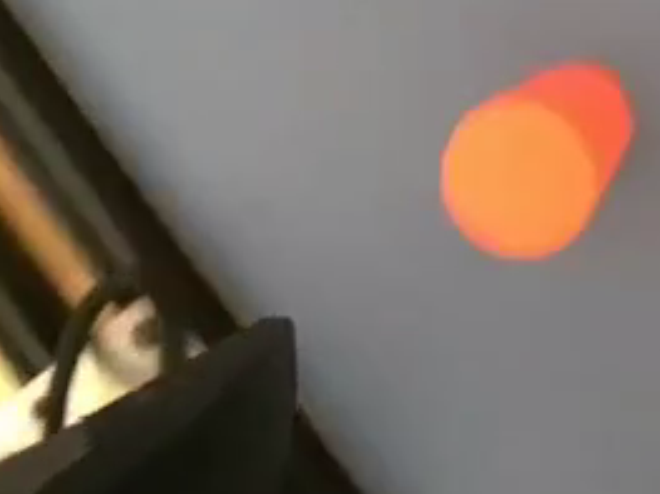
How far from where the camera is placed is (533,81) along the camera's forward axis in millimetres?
200

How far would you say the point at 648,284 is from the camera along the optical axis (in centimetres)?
21.7

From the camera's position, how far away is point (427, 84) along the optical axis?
228 millimetres

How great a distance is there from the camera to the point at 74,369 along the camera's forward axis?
0.295m

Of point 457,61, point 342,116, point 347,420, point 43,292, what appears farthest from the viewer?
point 43,292

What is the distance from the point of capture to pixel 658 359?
222 millimetres

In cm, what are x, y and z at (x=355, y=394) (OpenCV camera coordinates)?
(0.9, 4.9, 27.3)

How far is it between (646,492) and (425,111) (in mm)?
133

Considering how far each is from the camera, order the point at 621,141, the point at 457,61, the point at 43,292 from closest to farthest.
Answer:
the point at 621,141
the point at 457,61
the point at 43,292

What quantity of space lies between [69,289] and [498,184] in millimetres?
181

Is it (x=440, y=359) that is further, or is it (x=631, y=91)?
(x=440, y=359)

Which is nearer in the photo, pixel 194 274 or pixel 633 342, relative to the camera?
pixel 633 342

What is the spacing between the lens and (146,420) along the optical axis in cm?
7.8

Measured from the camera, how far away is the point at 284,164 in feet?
0.843

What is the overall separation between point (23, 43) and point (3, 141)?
33mm

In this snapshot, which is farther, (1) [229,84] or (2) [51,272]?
(2) [51,272]

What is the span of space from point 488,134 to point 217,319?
13.6 cm

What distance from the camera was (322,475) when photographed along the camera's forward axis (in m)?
0.253

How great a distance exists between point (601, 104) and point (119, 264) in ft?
0.552

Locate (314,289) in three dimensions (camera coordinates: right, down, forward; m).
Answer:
(-0.004, 0.013, 0.267)

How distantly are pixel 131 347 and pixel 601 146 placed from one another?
0.174 metres

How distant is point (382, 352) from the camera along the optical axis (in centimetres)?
26.3

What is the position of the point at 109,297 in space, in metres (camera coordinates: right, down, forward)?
(-0.071, 0.016, 0.285)
